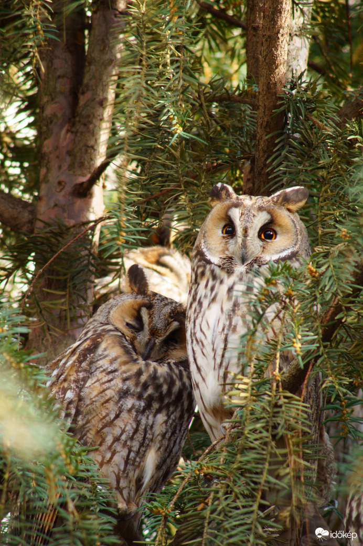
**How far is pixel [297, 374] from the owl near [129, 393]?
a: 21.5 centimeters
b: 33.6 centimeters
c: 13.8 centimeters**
a

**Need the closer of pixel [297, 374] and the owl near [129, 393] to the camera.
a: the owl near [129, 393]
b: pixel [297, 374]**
b

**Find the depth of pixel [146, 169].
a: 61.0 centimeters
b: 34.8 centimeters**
a

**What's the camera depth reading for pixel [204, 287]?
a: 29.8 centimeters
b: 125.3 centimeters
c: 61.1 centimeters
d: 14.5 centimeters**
c

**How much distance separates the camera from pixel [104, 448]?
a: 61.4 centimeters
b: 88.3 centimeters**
a

